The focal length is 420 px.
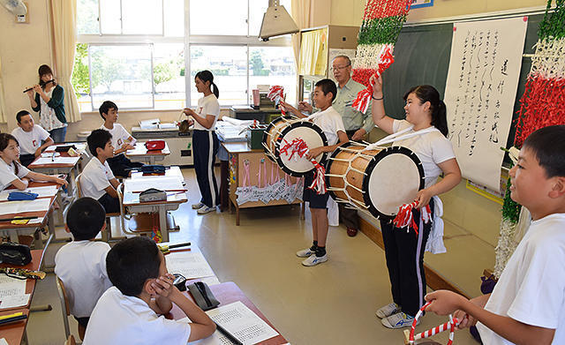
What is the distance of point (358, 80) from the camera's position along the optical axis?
4.52 meters

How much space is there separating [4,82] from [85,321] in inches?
211

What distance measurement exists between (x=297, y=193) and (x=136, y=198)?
2.09 metres

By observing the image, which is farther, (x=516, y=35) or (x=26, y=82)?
(x=26, y=82)

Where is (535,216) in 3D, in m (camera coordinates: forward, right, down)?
(1.19, 0.71, 0.12)

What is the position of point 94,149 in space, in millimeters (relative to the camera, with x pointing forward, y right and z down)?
(3725, -1661, -202)

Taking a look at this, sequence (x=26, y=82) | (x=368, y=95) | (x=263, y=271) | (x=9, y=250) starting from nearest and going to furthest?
(x=9, y=250) → (x=368, y=95) → (x=263, y=271) → (x=26, y=82)

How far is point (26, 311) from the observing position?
187 cm

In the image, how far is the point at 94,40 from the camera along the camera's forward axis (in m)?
6.47

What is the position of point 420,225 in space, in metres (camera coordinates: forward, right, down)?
(2.68, 0.88, 0.34)

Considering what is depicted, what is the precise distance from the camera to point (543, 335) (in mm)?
1085

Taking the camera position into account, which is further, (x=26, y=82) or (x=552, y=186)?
(x=26, y=82)

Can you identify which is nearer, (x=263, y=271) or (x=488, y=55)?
(x=488, y=55)

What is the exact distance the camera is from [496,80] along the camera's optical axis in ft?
9.45

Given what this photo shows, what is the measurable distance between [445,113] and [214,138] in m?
2.93

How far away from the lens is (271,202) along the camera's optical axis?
4863mm

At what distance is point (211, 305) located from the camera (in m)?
1.88

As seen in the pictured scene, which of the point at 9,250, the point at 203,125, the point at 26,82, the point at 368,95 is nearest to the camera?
the point at 9,250

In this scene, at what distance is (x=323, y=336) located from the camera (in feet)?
9.48

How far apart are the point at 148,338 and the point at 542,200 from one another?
1.30 m

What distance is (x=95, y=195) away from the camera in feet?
12.1

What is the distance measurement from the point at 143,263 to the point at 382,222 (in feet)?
5.46

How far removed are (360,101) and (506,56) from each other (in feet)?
3.33
